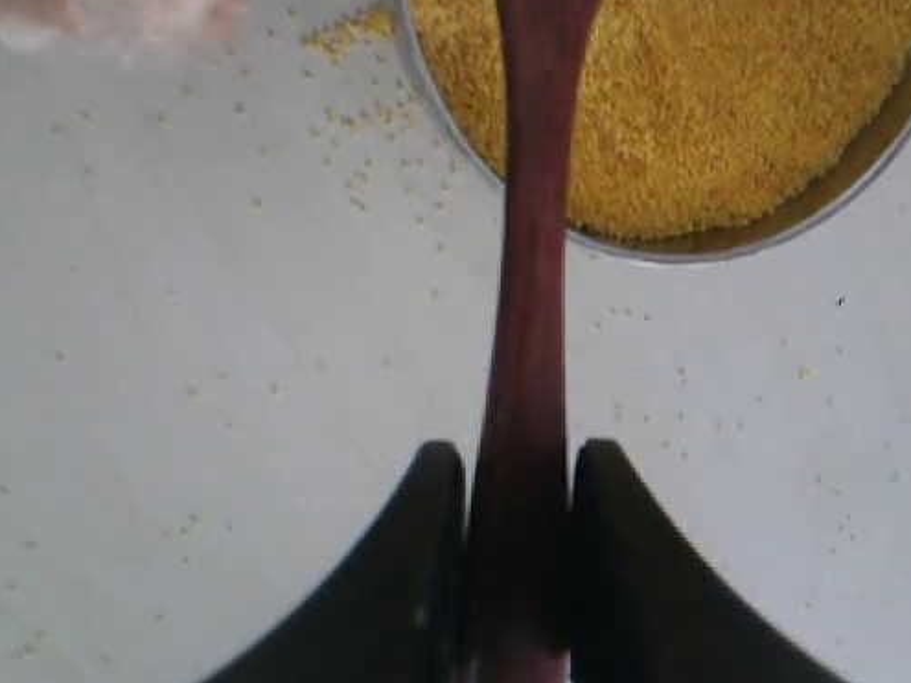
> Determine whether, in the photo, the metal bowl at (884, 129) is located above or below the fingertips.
Above
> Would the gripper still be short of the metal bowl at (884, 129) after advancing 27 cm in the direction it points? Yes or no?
No
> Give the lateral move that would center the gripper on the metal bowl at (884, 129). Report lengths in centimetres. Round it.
9 cm right
